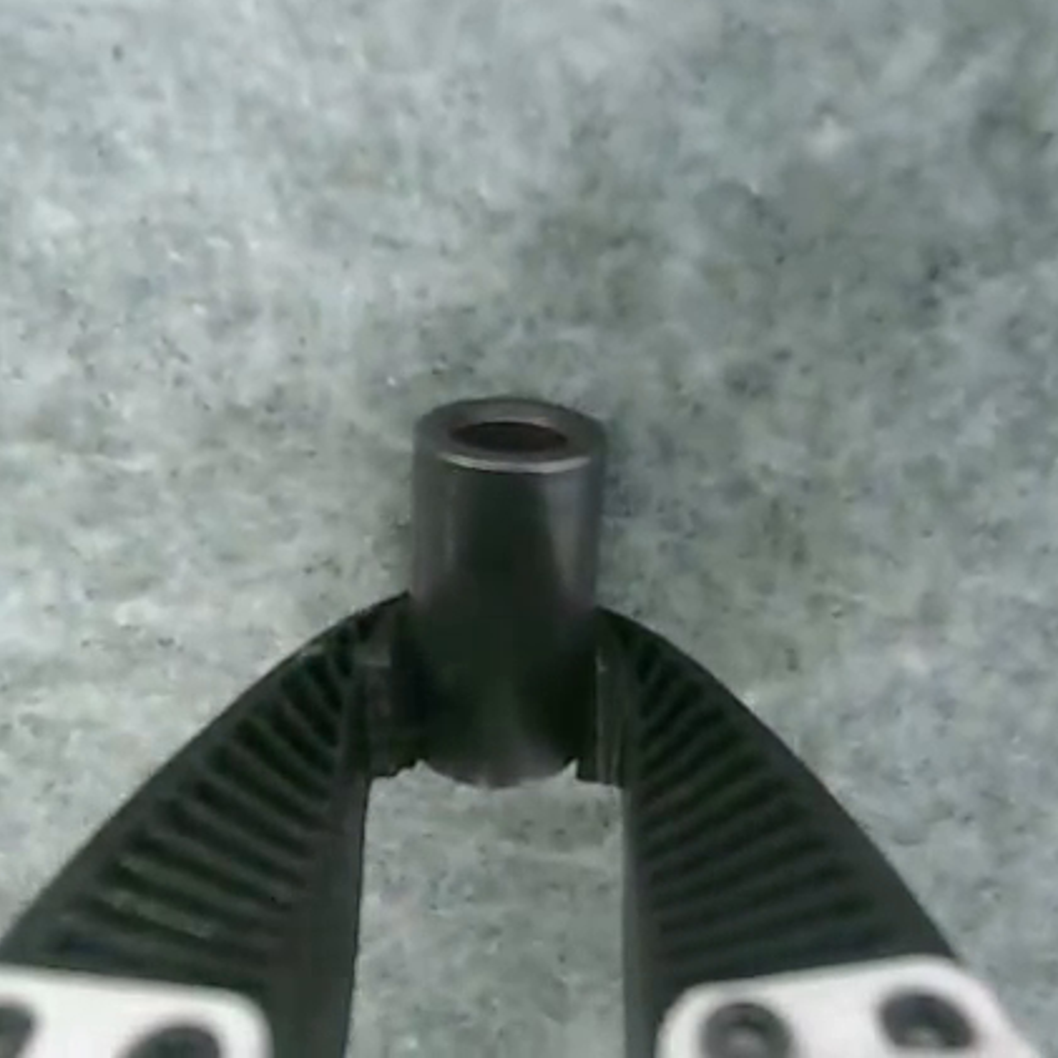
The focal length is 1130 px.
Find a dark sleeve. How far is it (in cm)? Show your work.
Pixel: (506, 544)
Edges: (491, 785), (509, 399)
Apparent size = √((509 - 491)² + (785 - 399)²) = 386 px
Real size ≈ 4.0 cm
Distance from the camera = focal length × real size / apparent size = 1130 × 4.0 / 386 = 11.7 cm
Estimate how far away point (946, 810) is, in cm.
13.5
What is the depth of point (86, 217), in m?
0.118
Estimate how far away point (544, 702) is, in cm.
11.4
